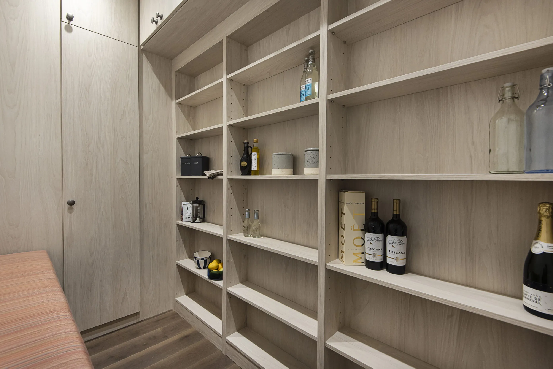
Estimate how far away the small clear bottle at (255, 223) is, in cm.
175.7
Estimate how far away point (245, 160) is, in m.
1.770
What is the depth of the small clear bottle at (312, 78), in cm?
140.2
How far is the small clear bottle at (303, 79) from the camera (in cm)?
143.3
